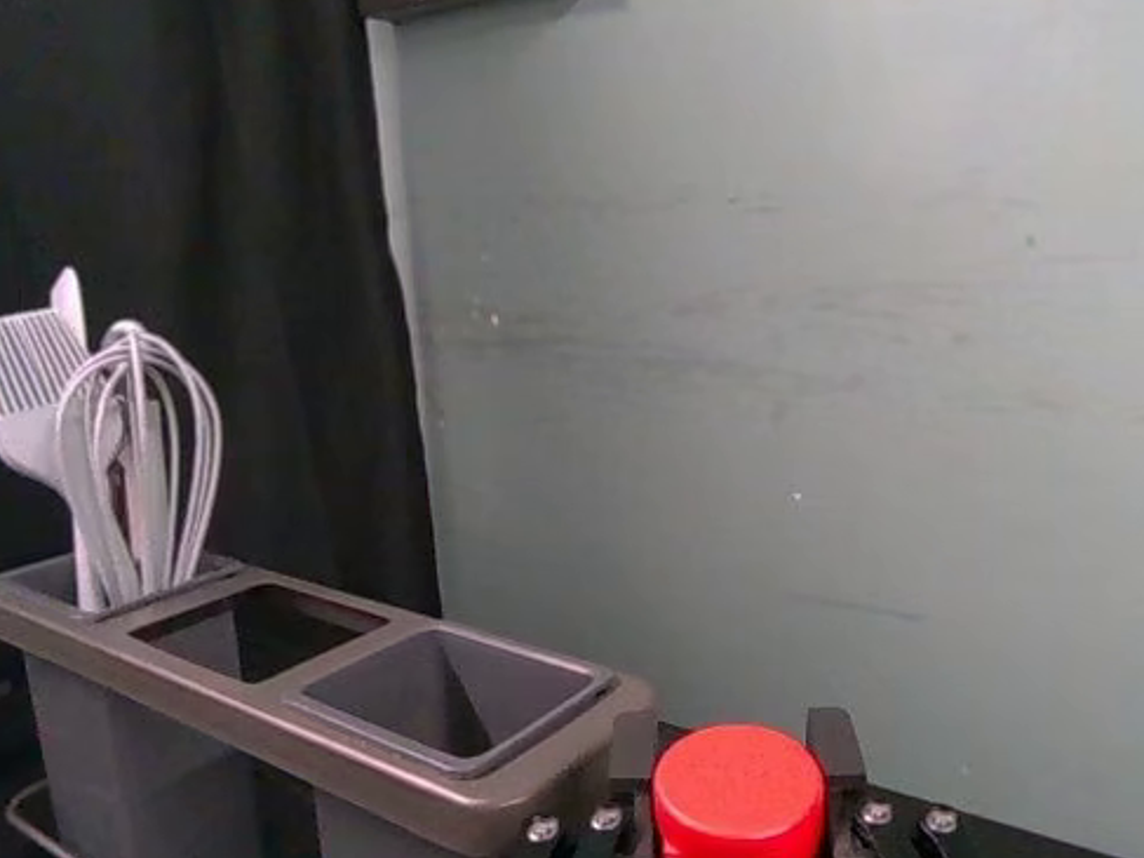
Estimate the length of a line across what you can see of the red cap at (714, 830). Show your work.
True size: about 2.6 cm
Opposite edges: (654, 830), (825, 830)
Apparent size = 825 - 654 = 171 px
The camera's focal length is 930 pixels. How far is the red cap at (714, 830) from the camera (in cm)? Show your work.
Depth = focal length * true size / apparent size = 930 * 2.6 / 171 = 14.1 cm
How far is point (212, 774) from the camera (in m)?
0.301
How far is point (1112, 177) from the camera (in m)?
0.603
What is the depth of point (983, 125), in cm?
63.9
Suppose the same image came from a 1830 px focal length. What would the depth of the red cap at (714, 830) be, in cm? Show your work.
Depth = focal length * true size / apparent size = 1830 * 2.6 / 171 = 27.8 cm
